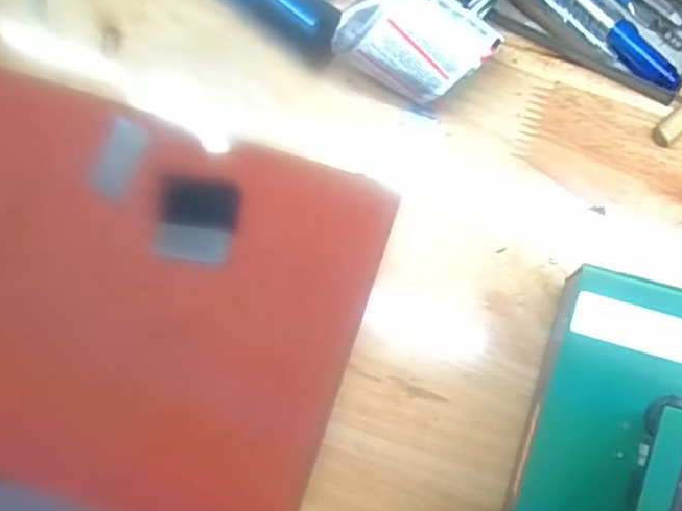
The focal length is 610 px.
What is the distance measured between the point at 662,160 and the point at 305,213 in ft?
0.58

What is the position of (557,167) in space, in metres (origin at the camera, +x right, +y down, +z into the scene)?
(0.106, -0.044, 0.287)

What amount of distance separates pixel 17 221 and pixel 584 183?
28.0 centimetres

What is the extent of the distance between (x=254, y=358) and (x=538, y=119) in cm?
18.4

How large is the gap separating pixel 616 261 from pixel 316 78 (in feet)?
0.58

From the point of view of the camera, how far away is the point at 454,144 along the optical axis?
302 millimetres

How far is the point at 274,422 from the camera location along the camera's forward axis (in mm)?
315

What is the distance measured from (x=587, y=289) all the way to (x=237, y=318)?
18.2 cm

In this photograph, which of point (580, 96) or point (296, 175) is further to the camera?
point (296, 175)

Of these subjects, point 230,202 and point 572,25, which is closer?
point 572,25

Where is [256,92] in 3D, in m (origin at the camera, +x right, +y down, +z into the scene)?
(-0.038, -0.081, 0.334)

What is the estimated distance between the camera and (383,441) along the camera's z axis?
0.30 metres

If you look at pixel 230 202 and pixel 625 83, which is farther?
pixel 230 202

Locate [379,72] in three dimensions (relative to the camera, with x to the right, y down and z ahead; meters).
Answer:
(0.020, -0.081, 0.284)

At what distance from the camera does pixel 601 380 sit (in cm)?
18.8

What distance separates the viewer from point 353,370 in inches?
12.01

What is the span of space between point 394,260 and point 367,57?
0.09 metres

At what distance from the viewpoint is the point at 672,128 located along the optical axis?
264 mm

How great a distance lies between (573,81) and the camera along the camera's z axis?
11.40 inches

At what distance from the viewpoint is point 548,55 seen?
294mm

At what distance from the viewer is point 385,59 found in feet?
0.91
